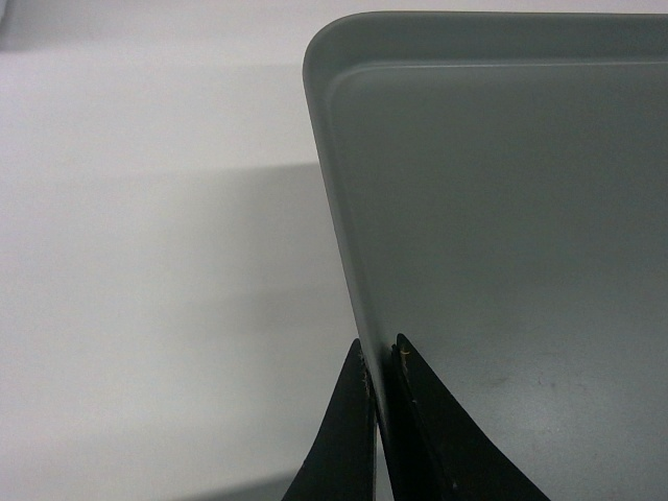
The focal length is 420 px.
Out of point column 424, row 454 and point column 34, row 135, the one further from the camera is point column 34, row 135.
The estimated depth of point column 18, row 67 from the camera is 242mm.
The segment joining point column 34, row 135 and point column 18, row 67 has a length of 56mm.
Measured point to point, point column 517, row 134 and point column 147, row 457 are 174mm apart.
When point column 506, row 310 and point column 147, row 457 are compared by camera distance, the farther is point column 147, row 457.
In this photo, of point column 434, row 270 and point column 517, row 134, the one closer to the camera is point column 434, row 270.
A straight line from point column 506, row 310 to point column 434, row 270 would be 21mm long.
